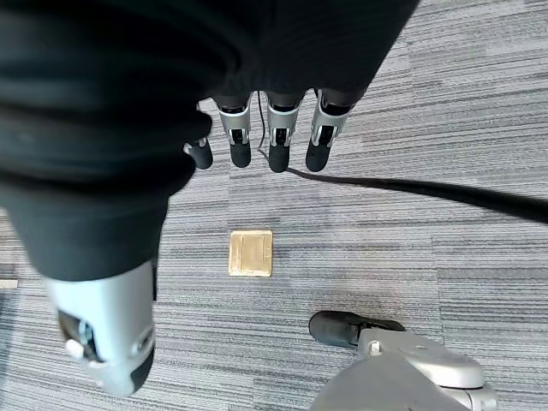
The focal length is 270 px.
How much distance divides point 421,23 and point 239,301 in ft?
2.458

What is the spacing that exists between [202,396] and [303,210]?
482 mm

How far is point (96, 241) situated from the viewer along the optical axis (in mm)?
61

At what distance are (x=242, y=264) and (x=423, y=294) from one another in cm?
37.7

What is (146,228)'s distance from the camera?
68 mm

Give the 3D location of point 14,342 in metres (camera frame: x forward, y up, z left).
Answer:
(0.866, -0.404, 0.798)

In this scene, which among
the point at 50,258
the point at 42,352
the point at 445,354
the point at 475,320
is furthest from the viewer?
the point at 42,352

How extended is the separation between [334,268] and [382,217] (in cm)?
14.5

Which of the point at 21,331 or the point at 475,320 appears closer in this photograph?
the point at 475,320

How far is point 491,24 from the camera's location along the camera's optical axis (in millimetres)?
560

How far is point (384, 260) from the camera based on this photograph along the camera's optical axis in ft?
1.801

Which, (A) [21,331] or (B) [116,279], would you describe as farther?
(A) [21,331]

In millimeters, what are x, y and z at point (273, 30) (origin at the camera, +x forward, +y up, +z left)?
(67, 47, -3)

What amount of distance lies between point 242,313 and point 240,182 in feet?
1.017

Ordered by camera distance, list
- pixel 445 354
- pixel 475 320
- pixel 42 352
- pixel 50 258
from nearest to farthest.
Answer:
pixel 50 258 < pixel 445 354 < pixel 475 320 < pixel 42 352

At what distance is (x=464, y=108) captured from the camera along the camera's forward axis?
0.550 m

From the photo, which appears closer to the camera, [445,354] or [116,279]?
[116,279]

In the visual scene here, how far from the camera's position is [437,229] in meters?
0.532

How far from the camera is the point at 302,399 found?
0.555 metres

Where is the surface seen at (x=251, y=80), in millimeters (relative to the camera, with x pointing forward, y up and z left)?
(84, 43, 3)

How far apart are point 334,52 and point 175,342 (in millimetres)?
718

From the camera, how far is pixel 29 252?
6.2 cm

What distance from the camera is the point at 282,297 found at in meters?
0.594
